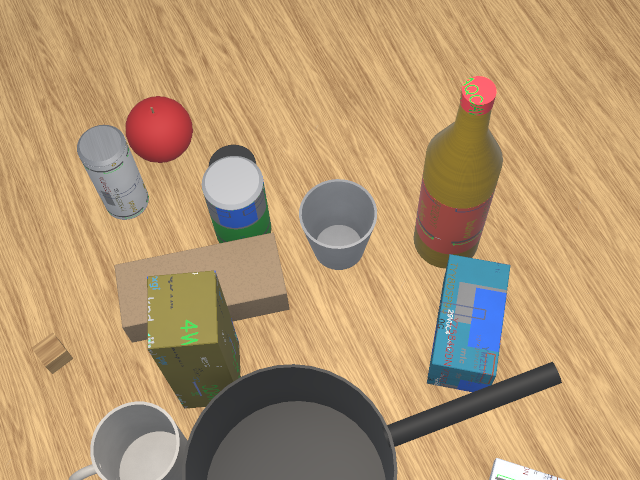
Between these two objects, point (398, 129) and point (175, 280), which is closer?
point (175, 280)

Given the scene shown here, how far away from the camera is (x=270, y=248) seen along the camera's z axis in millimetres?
1009

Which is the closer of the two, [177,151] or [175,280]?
[175,280]

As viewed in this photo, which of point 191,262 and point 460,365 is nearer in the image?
point 460,365

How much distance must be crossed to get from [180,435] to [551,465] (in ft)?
1.269

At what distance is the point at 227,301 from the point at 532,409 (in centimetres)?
34.8

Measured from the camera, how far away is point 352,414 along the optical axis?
3.118 ft

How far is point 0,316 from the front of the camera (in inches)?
40.86

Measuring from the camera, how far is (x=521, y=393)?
84.4 cm

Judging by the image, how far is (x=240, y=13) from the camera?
1217mm

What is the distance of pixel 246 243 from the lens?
1.013 meters

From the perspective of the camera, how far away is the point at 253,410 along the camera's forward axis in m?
0.971

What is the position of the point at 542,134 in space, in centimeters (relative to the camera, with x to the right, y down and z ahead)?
(27.5, -13.1, 112.2)

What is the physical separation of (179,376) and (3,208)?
37.1 cm

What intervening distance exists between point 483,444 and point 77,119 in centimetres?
63.6

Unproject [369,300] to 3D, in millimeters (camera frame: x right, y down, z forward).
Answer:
(56, 69, 1033)

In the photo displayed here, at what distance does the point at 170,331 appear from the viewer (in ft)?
2.656
